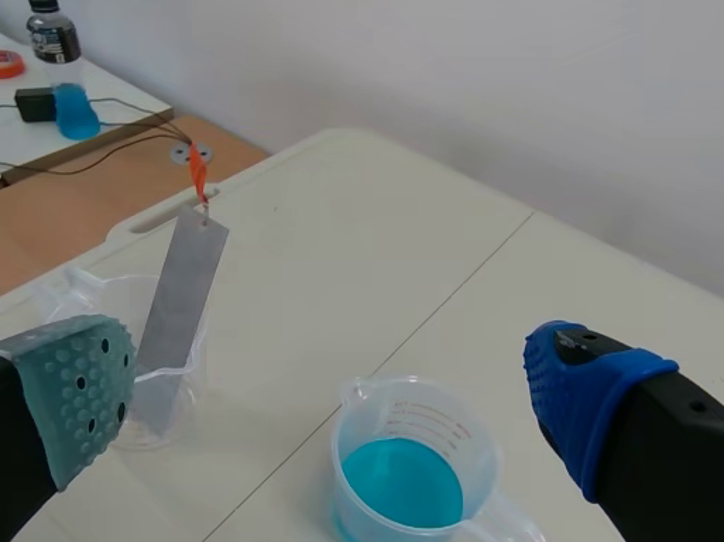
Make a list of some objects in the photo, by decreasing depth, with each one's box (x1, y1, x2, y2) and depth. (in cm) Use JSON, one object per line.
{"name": "black power adapter", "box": [14, 88, 56, 123], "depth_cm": 94.7}
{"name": "measuring cup", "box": [35, 267, 206, 450], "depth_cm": 33.0}

